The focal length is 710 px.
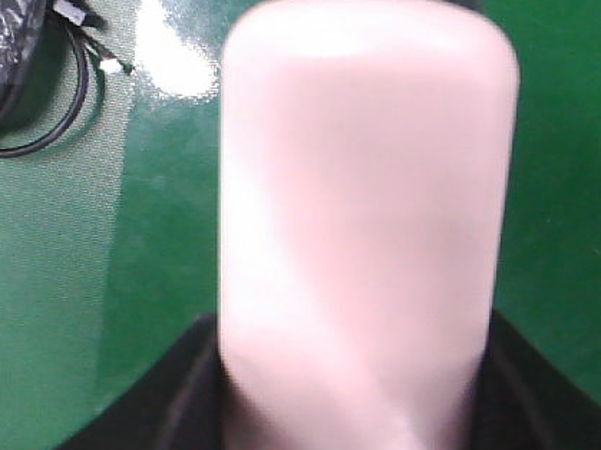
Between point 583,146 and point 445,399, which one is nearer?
point 445,399

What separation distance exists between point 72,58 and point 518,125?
16.8 centimetres

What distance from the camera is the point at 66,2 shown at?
0.26 metres

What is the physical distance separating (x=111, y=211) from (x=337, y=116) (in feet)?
0.66

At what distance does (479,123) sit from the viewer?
9.6 cm

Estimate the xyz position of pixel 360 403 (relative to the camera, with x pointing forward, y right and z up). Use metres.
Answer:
(0.101, 0.009, -0.025)

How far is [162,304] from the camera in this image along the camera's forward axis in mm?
284

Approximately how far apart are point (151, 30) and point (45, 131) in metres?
0.06

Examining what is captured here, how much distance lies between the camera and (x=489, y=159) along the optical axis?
0.325ft

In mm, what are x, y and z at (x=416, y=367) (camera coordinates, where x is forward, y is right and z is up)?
(103, 17, -21)

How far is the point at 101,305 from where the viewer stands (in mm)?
286

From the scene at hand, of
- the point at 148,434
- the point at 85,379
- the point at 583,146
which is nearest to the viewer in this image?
the point at 148,434

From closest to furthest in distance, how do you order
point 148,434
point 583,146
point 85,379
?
1. point 148,434
2. point 583,146
3. point 85,379

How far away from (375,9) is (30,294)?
0.23 m

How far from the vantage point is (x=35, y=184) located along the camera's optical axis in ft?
0.92

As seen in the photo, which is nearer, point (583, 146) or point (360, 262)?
point (360, 262)

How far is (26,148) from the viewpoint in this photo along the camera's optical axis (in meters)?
0.28

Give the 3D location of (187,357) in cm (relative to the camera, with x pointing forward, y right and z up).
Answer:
(10.7, -1.6, -1.9)

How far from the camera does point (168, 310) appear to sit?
0.28 m

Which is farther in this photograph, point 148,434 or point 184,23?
point 184,23

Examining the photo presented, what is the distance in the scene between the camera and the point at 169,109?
0.27 metres

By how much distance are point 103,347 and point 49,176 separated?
2.76 inches
